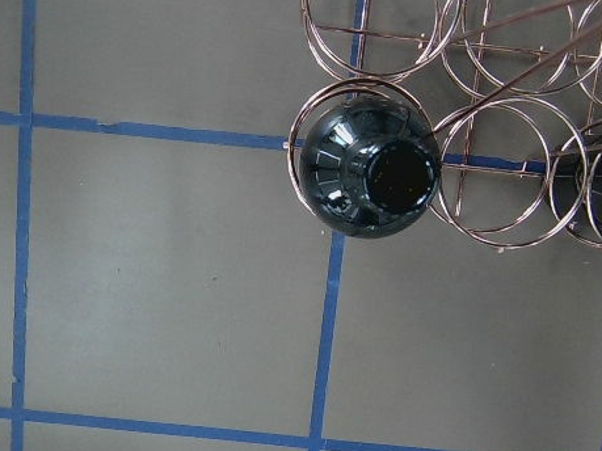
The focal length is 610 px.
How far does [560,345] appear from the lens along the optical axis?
0.478 m

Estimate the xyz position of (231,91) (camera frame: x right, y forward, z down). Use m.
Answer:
(-0.052, 0.456, -0.100)

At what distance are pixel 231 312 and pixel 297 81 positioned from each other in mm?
185

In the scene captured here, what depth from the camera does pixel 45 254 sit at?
0.477m

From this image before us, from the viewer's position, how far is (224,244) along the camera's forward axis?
47.2 centimetres

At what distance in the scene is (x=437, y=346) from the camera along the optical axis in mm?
480

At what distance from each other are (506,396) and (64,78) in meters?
0.424

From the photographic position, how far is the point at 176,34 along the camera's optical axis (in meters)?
0.451

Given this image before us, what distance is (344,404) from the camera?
0.488 m

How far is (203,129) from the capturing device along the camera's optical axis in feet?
1.511

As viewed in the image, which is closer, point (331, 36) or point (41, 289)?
point (331, 36)

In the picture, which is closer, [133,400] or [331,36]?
[331,36]

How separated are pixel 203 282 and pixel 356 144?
0.778 ft

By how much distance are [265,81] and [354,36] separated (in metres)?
0.073

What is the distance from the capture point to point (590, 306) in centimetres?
47.3

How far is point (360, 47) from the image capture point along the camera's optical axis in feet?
1.469

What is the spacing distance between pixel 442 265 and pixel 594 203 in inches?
5.21

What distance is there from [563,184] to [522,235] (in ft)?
0.193

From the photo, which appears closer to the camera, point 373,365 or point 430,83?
point 430,83

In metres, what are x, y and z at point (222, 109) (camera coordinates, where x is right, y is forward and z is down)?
(-0.059, 0.458, -0.087)

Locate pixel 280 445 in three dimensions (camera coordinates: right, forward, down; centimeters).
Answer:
(-1.7, 49.5, 18.1)
